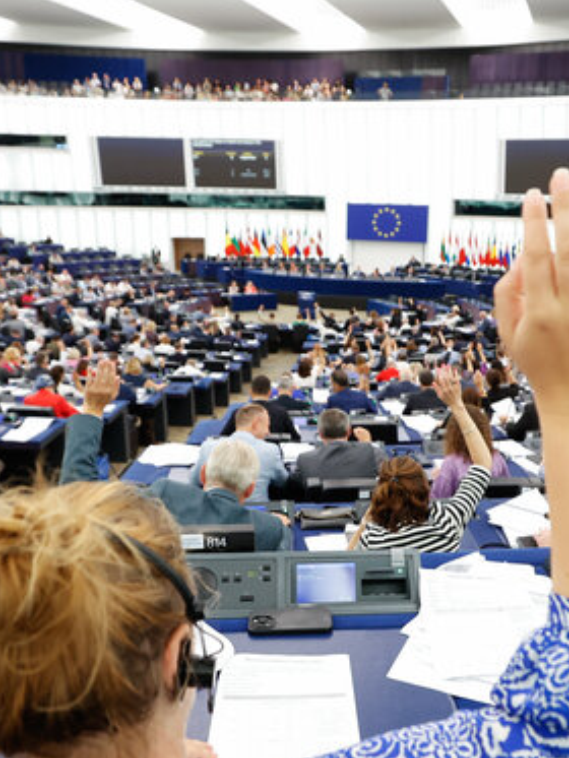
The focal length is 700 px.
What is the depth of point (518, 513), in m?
2.89
